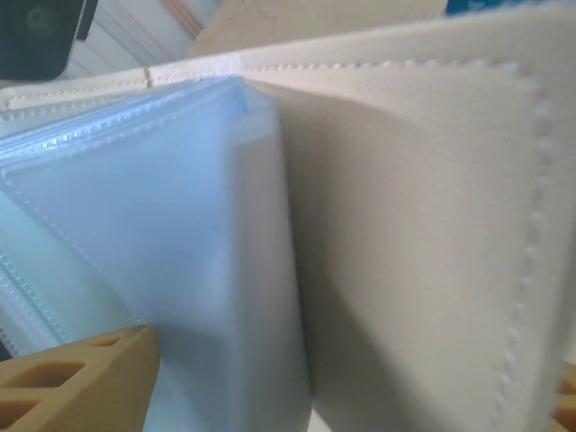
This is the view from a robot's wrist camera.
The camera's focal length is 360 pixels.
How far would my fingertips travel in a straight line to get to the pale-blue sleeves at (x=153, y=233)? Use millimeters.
45
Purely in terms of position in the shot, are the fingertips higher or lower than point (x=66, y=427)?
higher
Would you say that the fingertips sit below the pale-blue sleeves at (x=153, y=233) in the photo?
yes
